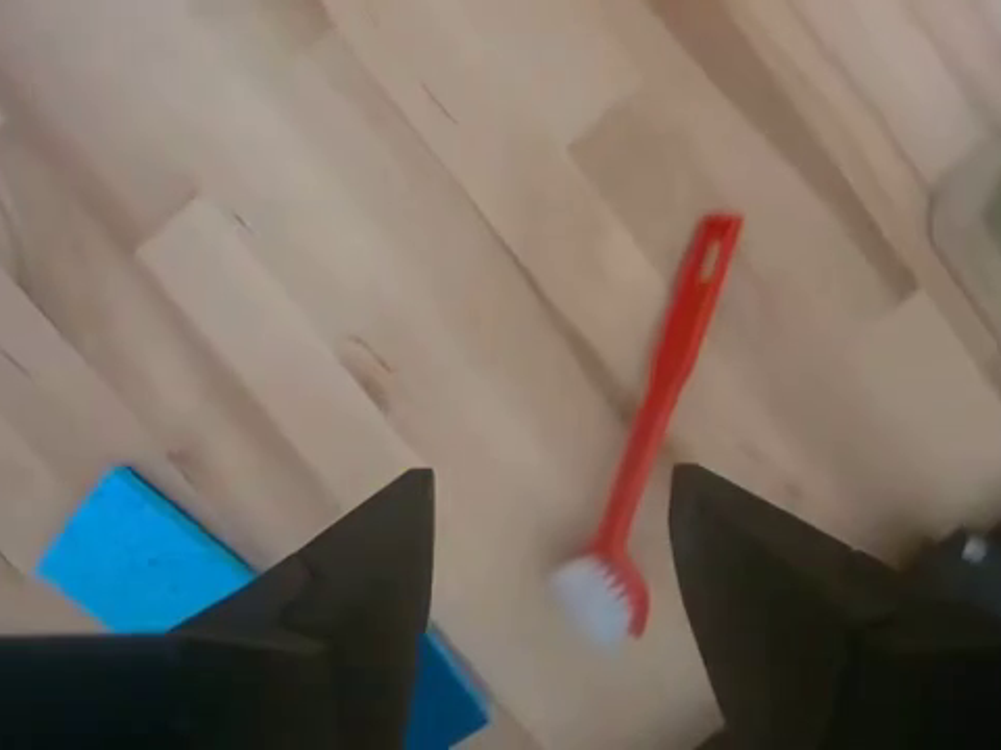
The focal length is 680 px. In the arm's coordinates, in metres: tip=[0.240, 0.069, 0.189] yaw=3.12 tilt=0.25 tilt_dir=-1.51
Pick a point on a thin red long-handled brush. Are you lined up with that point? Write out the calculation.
Thin red long-handled brush: pixel (651, 442)
Where the gripper would land: (526, 369)
Offset right in the image ≈ 0.055 m
Offset up in the image ≈ -0.031 m
Image right, in the arm's axes = (cos(yaw), sin(yaw)) = (cos(3.12), sin(3.12)) = (-1.000, 0.022)
Image up, in the arm's axes = (-sin(yaw), cos(yaw)) = (-0.022, -1.000)
Move = offset right * image right + offset up * image up = 0.055 * (-1.000, 0.022) + (-0.031) * (-0.022, -1.000) = (-0.054, 0.032) m
Target = tip + move = (0.240, 0.069) + (-0.054, 0.032) = (0.186, 0.101) m
Length of the move = sqrt((-0.054)^2 + 0.032^2) = 0.063 m
Lined up (within 0.02 m)? 0.063 >= 0.02, so no
